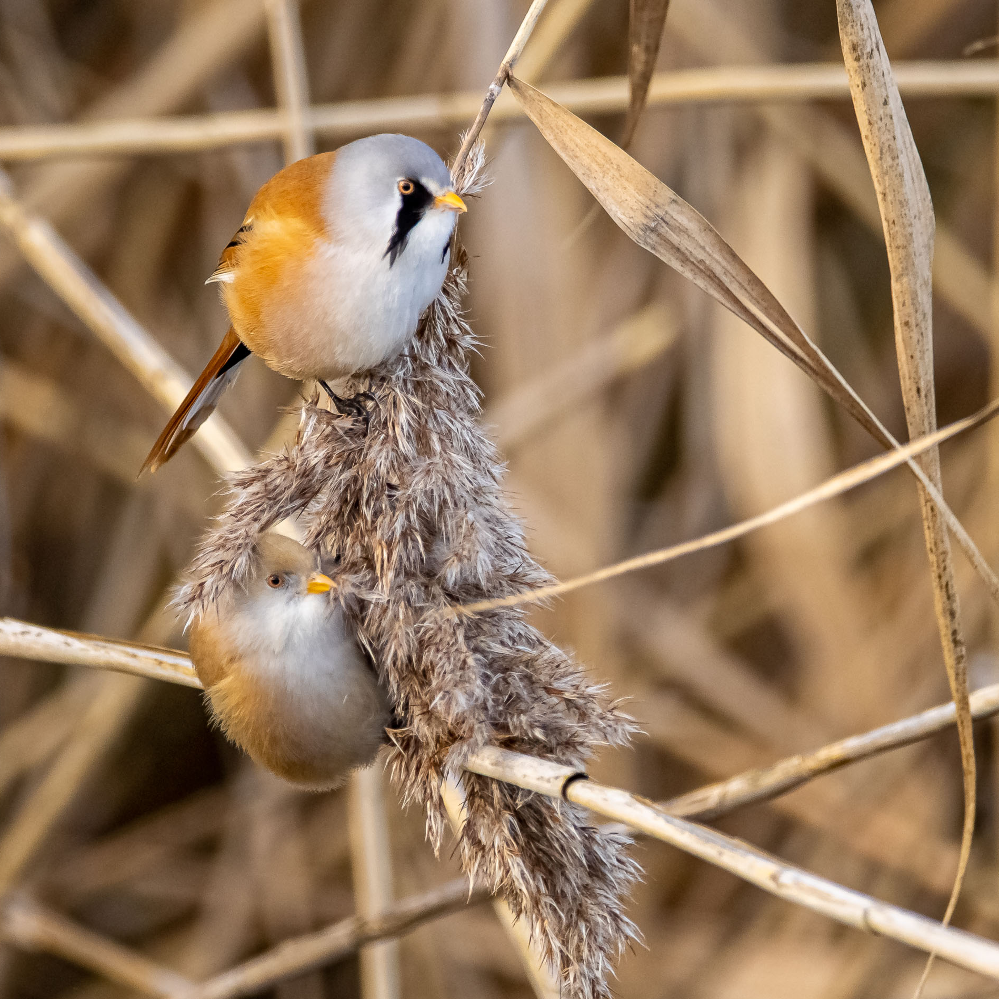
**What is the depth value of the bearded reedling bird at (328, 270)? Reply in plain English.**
Maybe 43.5 centimeters.

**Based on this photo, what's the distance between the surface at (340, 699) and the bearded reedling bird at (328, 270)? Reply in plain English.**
12.1 centimeters or so.

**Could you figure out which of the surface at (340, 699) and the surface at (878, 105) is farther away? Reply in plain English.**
That would be the surface at (340, 699).

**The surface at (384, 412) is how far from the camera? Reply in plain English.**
45.8 centimeters from the camera.

